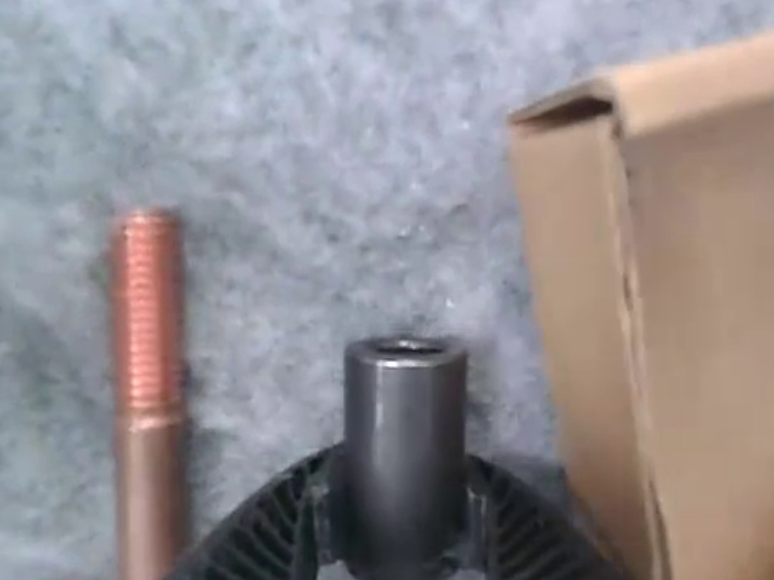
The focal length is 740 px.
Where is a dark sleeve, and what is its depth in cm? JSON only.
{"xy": [401, 455], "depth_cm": 11.5}
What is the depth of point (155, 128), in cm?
13.1
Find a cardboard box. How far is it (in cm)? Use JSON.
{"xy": [702, 291], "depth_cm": 15.0}
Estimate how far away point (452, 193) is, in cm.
14.3
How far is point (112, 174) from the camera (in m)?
0.131
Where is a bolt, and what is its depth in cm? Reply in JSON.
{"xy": [148, 408], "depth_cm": 13.1}
